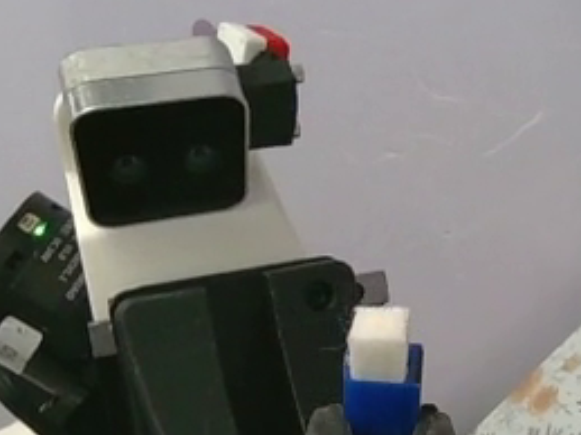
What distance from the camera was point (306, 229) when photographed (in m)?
0.715

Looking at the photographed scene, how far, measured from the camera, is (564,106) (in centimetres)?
69.5

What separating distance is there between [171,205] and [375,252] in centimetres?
49.8

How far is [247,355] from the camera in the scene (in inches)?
8.75

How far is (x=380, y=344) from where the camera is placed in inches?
5.17

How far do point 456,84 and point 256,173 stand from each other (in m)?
0.470

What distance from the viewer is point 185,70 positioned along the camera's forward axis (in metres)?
0.218

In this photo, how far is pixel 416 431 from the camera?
12.9 centimetres

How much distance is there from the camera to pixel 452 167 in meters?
0.705

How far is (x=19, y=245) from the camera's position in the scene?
0.291 m

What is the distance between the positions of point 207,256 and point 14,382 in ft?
0.356

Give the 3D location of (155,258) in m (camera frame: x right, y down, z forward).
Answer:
(-0.034, 0.011, 0.235)

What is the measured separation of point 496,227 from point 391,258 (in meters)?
0.091

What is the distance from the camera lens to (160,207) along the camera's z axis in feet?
0.774

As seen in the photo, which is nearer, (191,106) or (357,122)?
(191,106)

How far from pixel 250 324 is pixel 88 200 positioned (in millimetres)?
50

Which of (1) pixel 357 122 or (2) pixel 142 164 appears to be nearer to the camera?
(2) pixel 142 164

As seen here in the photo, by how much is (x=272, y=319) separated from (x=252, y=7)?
0.477 m

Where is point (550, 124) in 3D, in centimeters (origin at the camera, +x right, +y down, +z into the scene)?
(20.8, -7.4, 69.9)

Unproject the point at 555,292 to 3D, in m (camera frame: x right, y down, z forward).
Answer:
(0.228, 0.064, 0.738)
